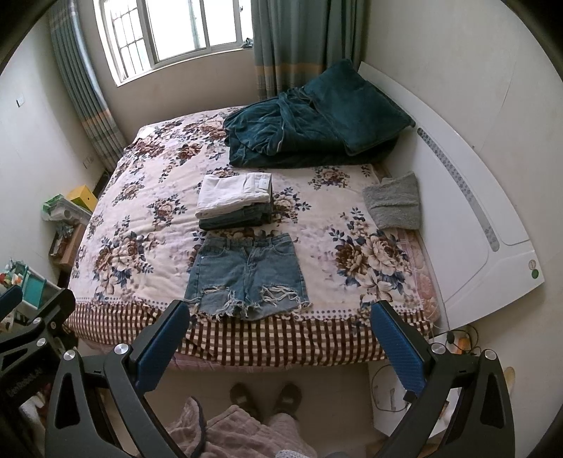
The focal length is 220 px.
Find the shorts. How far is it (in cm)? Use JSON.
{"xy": [246, 275], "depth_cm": 84.8}
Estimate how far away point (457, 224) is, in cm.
71.7
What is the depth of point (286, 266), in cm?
87.1
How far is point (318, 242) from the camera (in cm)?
93.7
